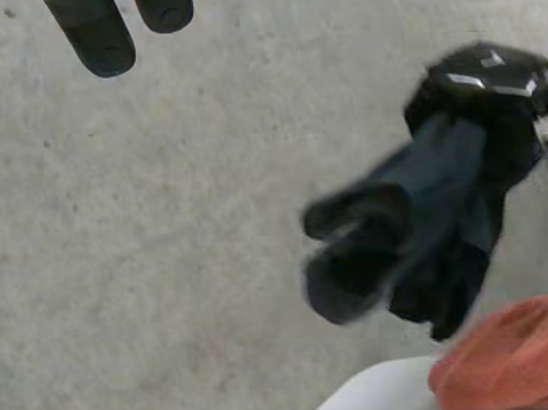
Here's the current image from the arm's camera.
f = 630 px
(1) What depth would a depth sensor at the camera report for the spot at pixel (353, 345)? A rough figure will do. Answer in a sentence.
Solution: I'd say 94 cm.
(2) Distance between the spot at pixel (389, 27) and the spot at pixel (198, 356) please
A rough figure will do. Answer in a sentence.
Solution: It's about 79 cm.
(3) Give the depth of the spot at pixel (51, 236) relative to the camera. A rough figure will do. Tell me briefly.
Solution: Approximately 69 cm.
